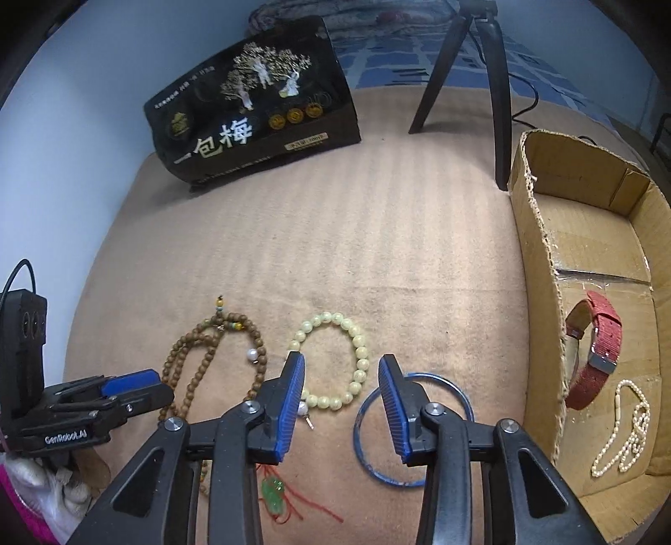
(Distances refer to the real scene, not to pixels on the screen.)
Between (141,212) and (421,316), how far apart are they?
46.6 cm

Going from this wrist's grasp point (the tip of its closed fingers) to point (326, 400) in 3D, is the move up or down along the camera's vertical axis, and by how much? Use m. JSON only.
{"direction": "down", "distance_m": 0.030}

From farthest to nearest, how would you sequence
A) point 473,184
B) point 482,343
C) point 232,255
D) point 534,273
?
1. point 232,255
2. point 473,184
3. point 482,343
4. point 534,273

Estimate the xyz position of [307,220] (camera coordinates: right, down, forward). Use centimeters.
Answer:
(-2.6, -6.1, 21.6)

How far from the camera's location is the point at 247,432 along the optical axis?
66 millimetres

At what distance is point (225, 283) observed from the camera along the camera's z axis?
0.697ft

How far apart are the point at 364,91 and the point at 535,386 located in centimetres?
41.6

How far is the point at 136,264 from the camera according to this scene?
28.0 centimetres

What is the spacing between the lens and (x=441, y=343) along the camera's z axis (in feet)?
0.479

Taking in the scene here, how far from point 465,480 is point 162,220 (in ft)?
1.342

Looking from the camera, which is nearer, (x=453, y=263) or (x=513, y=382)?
(x=513, y=382)

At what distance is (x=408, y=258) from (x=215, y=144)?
239mm

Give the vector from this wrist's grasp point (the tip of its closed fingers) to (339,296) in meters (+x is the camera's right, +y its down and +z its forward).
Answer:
(0.000, -0.033, 0.049)

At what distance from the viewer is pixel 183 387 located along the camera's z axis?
182mm

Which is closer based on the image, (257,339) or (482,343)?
(482,343)

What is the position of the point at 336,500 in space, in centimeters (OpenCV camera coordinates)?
(-0.1, 13.0, 12.1)

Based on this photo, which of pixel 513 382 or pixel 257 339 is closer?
pixel 513 382

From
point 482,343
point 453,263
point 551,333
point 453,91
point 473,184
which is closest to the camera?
point 551,333

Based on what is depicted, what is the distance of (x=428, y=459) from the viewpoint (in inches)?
2.47

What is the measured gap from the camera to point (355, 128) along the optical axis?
0.232 metres

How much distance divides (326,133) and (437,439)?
10.72 inches

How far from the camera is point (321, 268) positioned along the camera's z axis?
0.191m

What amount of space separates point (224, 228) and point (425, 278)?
0.661 ft

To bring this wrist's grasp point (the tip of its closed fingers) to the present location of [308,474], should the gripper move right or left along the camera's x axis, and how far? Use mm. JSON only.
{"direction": "left", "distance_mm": 19}

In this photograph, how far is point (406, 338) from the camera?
15.4 cm

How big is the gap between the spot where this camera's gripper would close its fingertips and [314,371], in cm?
3.8

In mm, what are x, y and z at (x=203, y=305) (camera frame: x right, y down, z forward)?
(-121, 13, 210)
